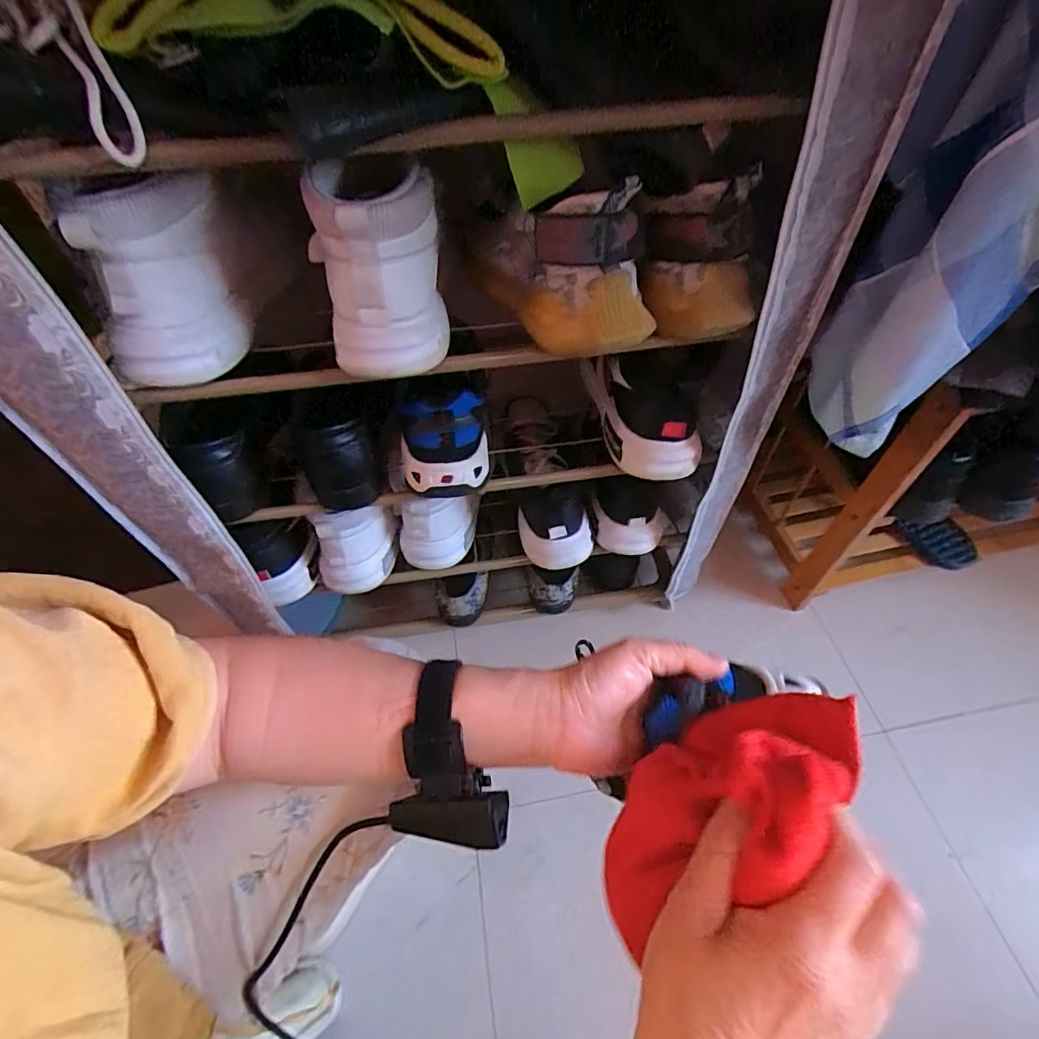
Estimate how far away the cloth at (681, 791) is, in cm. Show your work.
Edges: (603, 871), (860, 754)
Physical size: about 14.8 cm
Size in the image = sqrt((860 - 603)^2 + (871 - 754)^2) = 282 px
Focal length: about 520 px
Distance = focal length * physical size / size in the image = 520 * 14.8 / 282 = 27.3 cm
